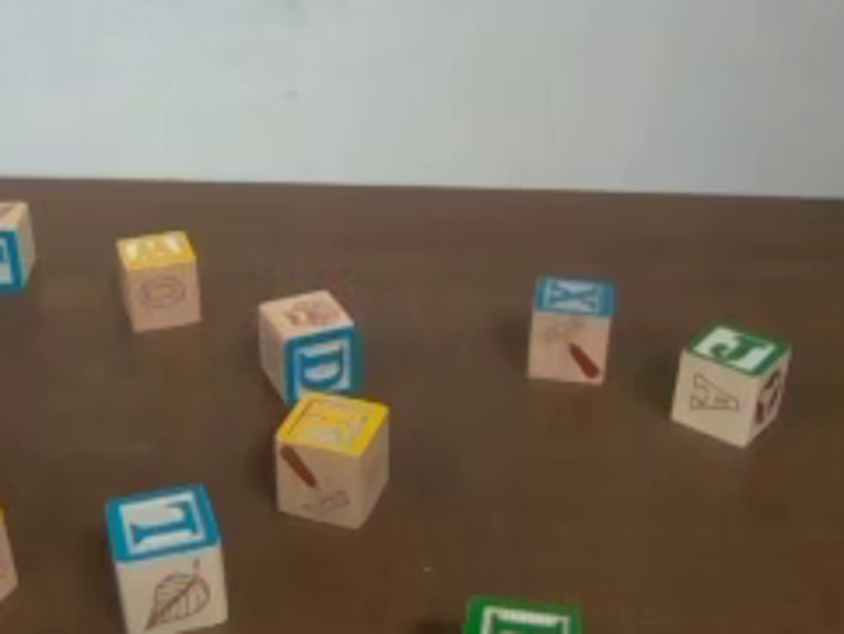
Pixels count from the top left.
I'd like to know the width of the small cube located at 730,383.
It measures about 0.036 m.
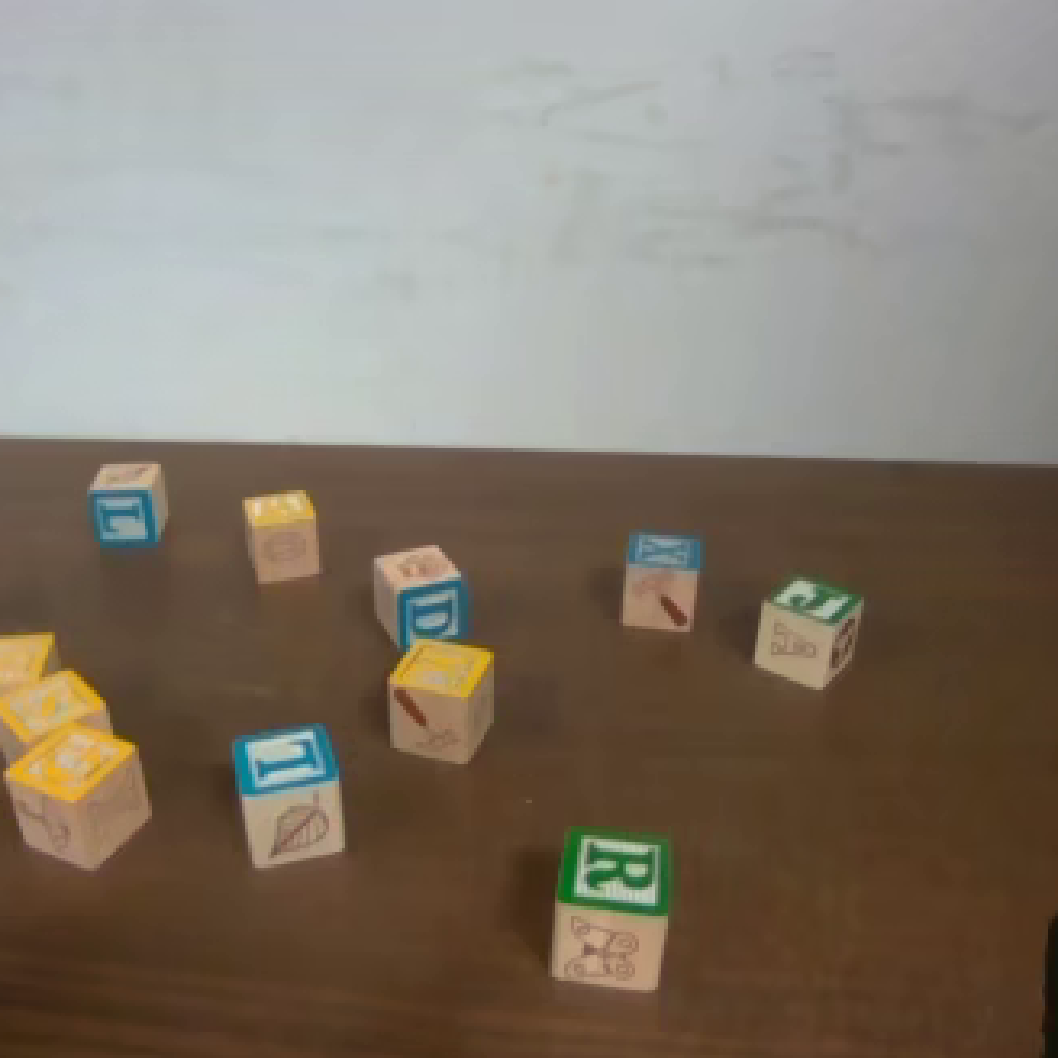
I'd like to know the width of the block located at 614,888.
It measures about 0.029 m.
